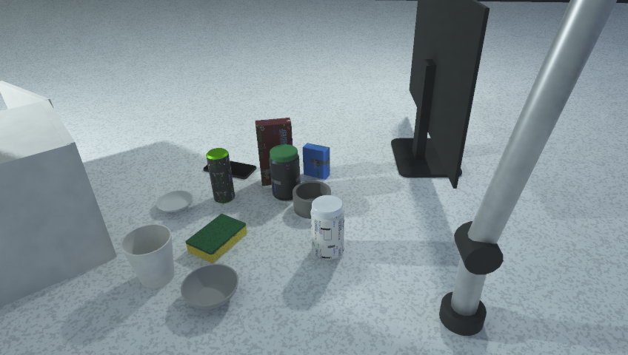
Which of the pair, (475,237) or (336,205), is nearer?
(475,237)

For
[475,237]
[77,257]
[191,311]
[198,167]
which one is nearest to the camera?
[475,237]

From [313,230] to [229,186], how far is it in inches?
11.52

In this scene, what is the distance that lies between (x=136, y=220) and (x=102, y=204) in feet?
0.426

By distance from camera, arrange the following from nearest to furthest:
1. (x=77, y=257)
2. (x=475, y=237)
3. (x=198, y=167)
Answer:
(x=475, y=237) < (x=77, y=257) < (x=198, y=167)

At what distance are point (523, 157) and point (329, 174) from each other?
2.131 feet

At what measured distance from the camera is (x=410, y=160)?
1.195m

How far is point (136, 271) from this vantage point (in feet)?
2.606

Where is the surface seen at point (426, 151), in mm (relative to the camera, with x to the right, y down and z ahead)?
(330, -77, 1240)

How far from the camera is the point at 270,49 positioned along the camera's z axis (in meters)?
2.252

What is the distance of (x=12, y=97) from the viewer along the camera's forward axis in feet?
3.404

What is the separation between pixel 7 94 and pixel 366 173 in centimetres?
92.8

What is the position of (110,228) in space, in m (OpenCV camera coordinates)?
(-0.473, 0.120, 0.986)

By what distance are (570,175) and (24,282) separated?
128.9 cm

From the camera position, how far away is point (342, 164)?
1.208m

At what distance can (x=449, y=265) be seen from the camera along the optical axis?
0.856m

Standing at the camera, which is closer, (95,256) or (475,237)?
(475,237)

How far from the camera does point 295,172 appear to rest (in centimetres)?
102.6

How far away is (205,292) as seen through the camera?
0.807 meters

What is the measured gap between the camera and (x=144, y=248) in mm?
846

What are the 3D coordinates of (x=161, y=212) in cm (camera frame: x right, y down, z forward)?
(-37.2, 8.6, 103.5)

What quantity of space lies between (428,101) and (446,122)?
0.149 meters
